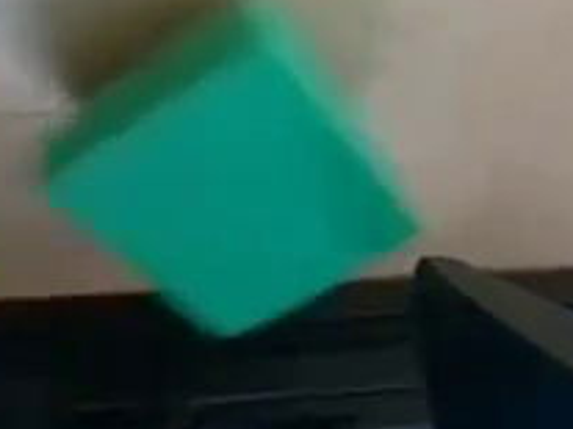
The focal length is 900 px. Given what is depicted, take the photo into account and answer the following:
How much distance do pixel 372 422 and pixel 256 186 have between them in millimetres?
52

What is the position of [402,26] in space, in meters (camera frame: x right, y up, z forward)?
(0.014, 0.024, 0.118)

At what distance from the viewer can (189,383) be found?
13.6cm

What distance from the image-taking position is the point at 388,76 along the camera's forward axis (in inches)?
4.85

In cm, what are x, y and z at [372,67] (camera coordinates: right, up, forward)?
(1.1, 1.9, 12.1)

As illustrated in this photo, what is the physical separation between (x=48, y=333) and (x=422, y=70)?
66mm

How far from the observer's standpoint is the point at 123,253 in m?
0.106

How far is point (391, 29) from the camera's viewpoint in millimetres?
118

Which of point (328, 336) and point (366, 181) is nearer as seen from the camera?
point (366, 181)

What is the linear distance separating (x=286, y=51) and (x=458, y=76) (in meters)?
0.038

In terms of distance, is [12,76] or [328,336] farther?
[328,336]

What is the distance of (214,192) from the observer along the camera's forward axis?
4.05 inches

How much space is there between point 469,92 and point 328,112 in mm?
35

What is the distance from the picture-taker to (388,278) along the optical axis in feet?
0.505

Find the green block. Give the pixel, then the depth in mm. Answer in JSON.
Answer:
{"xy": [231, 172], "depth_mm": 102}

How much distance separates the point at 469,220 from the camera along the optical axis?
0.148m

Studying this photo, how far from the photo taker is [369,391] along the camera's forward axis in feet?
0.472
